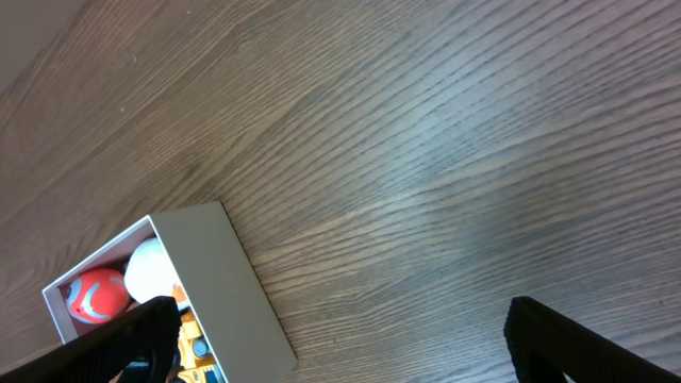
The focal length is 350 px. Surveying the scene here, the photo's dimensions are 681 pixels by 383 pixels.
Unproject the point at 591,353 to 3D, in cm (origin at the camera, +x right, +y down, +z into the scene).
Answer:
(4.7, 3.0, 6.4)

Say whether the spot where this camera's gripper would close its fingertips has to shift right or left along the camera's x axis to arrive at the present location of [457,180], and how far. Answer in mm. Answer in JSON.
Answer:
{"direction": "right", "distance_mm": 99}

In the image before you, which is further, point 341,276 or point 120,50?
point 120,50

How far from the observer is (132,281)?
1.133 ft

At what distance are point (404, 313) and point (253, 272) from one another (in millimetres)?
162

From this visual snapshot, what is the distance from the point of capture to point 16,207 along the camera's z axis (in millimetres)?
530

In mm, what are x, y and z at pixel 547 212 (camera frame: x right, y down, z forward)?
(161, 17, 263)

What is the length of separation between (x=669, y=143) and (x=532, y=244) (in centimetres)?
11.0

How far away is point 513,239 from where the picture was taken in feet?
0.899

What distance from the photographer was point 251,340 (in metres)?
0.321

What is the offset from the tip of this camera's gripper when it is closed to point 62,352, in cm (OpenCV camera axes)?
(-5.0, -0.5, -3.2)

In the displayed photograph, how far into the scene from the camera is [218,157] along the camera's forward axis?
0.374m

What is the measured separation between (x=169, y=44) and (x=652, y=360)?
0.523 m

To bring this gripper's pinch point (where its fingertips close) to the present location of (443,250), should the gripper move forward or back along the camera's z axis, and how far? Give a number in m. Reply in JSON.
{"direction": "forward", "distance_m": 0.201}

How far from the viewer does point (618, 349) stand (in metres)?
0.063

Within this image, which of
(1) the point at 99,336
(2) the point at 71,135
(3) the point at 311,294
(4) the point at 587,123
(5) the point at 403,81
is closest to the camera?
(1) the point at 99,336

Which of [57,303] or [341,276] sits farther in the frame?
[57,303]

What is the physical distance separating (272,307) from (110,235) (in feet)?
0.843

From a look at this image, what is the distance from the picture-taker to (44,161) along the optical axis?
1.614 ft

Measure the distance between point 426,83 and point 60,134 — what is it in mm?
494

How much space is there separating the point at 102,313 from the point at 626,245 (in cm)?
47.8

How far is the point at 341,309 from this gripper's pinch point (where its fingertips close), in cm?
25.6

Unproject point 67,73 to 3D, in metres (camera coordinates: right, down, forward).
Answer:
(-0.359, -0.154, 0.454)

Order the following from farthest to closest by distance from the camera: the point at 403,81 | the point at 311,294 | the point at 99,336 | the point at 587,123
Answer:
the point at 311,294, the point at 403,81, the point at 587,123, the point at 99,336

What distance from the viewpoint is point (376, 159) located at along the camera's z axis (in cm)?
30.9

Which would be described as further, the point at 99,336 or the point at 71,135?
the point at 71,135

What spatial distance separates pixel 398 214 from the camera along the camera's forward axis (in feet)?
1.006
